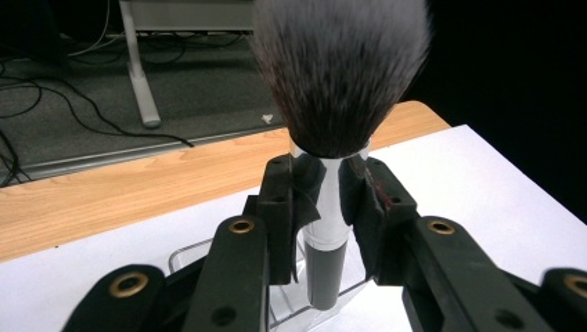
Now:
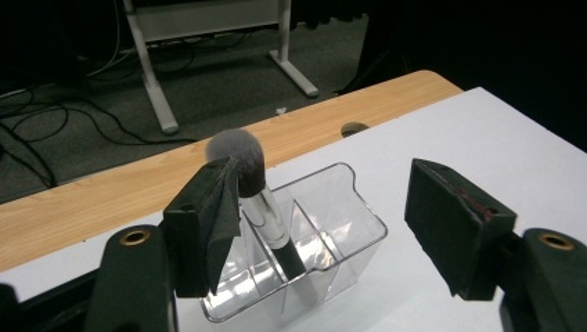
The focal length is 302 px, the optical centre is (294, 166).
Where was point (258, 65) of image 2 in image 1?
[249, 68]
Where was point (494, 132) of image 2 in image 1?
[477, 171]
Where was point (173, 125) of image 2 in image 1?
[155, 119]
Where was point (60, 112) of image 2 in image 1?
[32, 90]
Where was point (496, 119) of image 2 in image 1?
[479, 159]
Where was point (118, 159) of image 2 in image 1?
[92, 148]
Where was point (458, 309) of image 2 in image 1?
out of view
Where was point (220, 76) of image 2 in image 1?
[209, 75]
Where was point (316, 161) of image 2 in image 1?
hidden
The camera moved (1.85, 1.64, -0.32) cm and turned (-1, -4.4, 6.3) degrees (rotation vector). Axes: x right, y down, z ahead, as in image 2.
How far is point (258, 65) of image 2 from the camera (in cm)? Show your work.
Match in image 1: (249, 68)
Lens distortion: small
With the camera's turn undone = (249, 68) rotated by (1, 4.4, -6.3) degrees = (262, 67)
Parallax in x = 262 - 258 = 4 px, too small to triangulate
Estimated depth ≈ 177.6 cm
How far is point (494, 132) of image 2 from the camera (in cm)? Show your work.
Match in image 1: (477, 171)
Lens distortion: small
With the camera's turn undone = (477, 171) rotated by (1, 4.4, -6.3) degrees = (509, 143)
Parallax in x = 509 - 494 = 15 px
Pixels from centre = 509 - 294 = 215 px
Depth = (focal length · move right - pixels from centre · move ahead) / parallax = (302 · 1.85 - 215 · (-0.32)) / 15 = (558.7 - (-68.8)) / 15 = 627.5 / 15 = 41.8 cm
